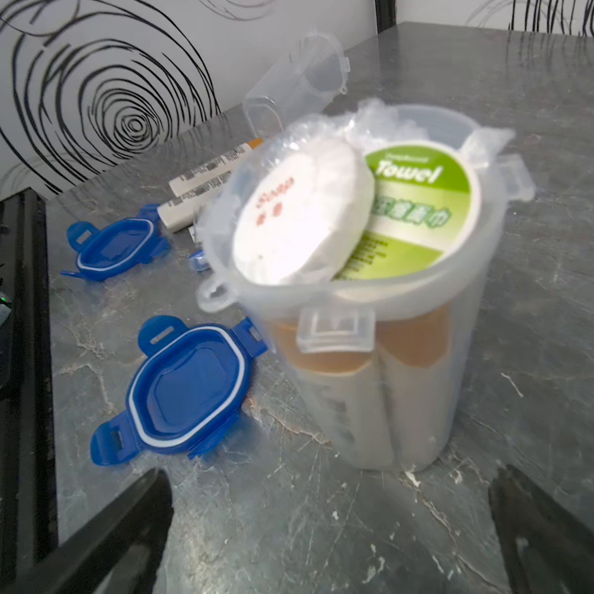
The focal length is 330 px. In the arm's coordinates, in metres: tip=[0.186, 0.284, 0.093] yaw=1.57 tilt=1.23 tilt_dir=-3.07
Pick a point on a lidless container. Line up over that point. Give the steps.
Lidless container: pixel (375, 288)
Where the gripper would land: (370, 542)
Error right in the picture ≈ 0.020 m
Error up in the picture ≈ 0.019 m
Picture right, in the arm's axes = (cos(yaw), sin(yaw)) = (cos(1.57), sin(1.57)) = (0.001, 1.000)
Picture up, in the arm's axes = (-sin(yaw), cos(yaw)) = (-1.000, 0.001)
Move = error right × picture right + error up × picture up = 0.020 × (0.001, 1.000) + 0.019 × (-1.000, 0.001) = (-0.019, 0.020) m
Goal = tip + move = (0.186, 0.284) + (-0.019, 0.020) = (0.167, 0.304) m
Distance to move = √((-0.019)² + 0.020²) = 0.028 m
Already lined up (within 0.02 m)? 0.028 ≥ 0.02, so no
